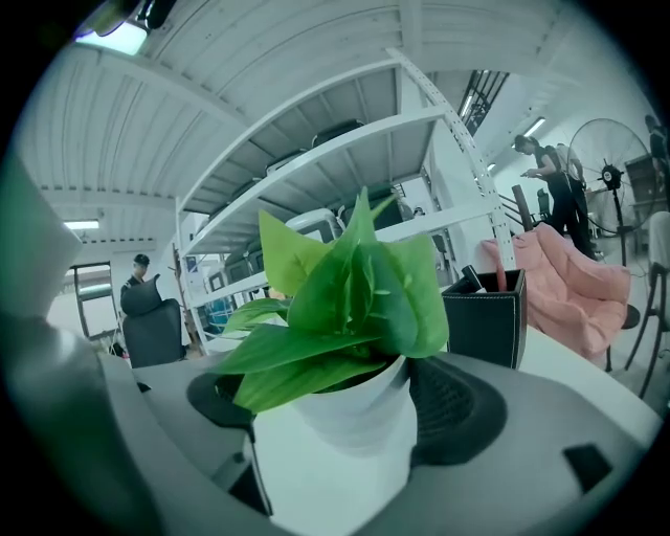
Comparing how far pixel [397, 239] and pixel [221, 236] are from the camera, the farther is pixel [221, 236].
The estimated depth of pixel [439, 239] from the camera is 114 inches.
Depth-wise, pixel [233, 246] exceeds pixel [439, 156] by 24 inches.
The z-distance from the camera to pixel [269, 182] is 26 inches.
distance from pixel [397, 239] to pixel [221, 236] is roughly 49 inches
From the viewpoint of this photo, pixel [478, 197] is 29 inches away.
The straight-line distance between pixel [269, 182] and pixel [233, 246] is 41 inches.
